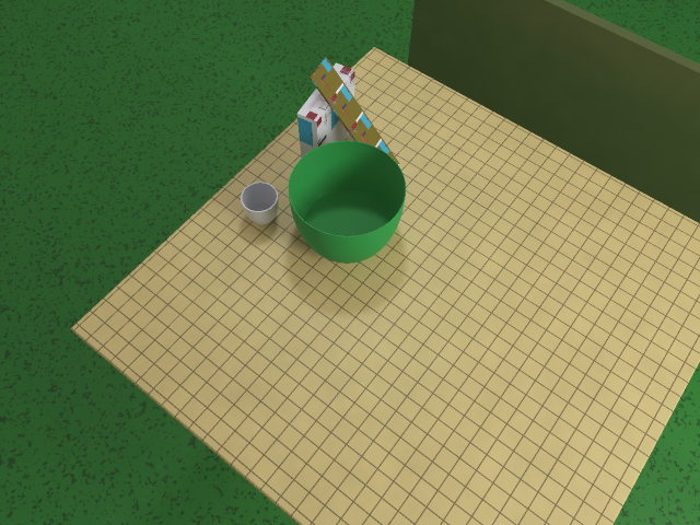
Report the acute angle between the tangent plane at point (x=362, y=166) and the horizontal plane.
82°

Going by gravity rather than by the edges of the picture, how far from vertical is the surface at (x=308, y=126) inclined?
0°

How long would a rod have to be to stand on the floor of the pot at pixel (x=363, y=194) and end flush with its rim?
10.4 cm

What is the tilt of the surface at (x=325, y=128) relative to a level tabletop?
90°

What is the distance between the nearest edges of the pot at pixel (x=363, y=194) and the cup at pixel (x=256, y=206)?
2.6 cm

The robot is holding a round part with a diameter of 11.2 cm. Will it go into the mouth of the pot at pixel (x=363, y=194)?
yes

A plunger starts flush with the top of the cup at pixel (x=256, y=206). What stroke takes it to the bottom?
4.5 cm

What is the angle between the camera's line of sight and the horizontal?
60°

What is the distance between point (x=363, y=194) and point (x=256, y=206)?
17.7 cm

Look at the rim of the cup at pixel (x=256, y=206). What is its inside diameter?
5.4 cm

